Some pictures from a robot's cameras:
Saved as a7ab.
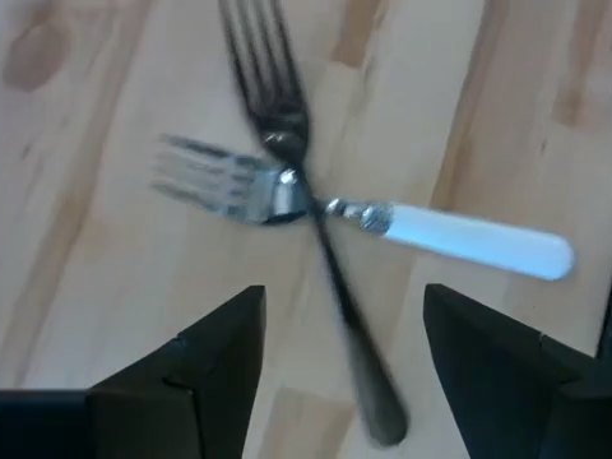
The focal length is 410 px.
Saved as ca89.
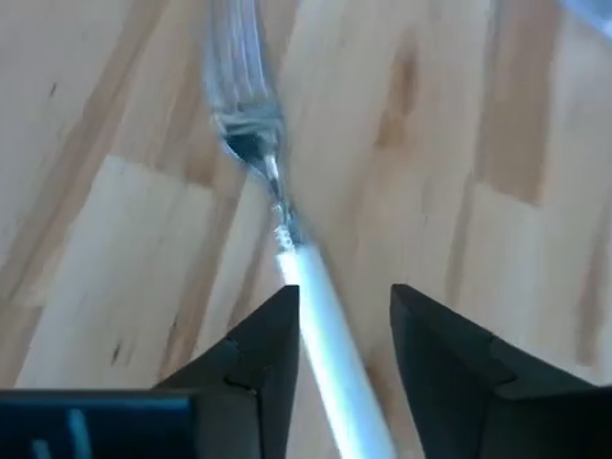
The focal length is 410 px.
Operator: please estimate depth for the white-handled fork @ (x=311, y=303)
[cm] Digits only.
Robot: 13.9
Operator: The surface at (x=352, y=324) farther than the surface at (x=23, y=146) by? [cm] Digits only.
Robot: 2.7
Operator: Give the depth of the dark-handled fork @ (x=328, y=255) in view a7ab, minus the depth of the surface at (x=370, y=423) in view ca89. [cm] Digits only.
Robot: 2.3
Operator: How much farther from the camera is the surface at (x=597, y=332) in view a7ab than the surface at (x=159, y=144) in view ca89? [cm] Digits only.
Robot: 4.6
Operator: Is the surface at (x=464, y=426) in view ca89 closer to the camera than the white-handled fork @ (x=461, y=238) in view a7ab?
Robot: Yes.
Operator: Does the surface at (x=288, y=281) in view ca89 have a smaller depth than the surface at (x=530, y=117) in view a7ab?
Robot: Yes.
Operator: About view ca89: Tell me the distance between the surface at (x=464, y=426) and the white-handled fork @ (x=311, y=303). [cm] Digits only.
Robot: 7.8
